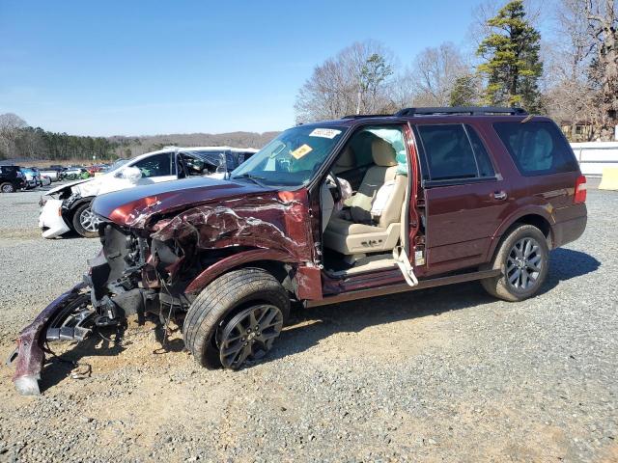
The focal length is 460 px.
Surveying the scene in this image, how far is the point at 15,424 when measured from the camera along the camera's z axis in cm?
300

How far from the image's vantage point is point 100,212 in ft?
12.3

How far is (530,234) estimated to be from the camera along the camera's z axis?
4996 millimetres

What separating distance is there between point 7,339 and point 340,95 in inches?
1770

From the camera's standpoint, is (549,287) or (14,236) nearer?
(549,287)

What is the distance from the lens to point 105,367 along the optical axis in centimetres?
375

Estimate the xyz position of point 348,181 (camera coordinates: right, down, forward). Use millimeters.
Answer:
(470, -597, 5473)

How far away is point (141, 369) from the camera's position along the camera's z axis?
371 cm

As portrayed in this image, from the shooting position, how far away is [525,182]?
4871mm

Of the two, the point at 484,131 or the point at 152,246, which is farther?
the point at 484,131

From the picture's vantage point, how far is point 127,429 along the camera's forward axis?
297 centimetres

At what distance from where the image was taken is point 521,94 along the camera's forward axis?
40.0 metres

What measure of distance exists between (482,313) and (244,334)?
2.66 metres

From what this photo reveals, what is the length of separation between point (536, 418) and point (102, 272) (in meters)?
3.48

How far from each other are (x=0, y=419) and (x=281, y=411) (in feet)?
6.19

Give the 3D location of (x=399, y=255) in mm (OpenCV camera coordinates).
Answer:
(884, 232, 4465)

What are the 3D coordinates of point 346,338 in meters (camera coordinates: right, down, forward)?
(0.35, 1.00, 4.27)

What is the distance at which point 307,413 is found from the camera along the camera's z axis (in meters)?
3.14

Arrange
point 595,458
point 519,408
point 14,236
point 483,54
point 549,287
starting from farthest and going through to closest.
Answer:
point 483,54, point 14,236, point 549,287, point 519,408, point 595,458

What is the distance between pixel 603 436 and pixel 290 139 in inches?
144

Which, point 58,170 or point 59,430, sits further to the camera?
point 58,170

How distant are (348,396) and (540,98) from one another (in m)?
43.5

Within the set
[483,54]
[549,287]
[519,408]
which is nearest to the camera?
[519,408]
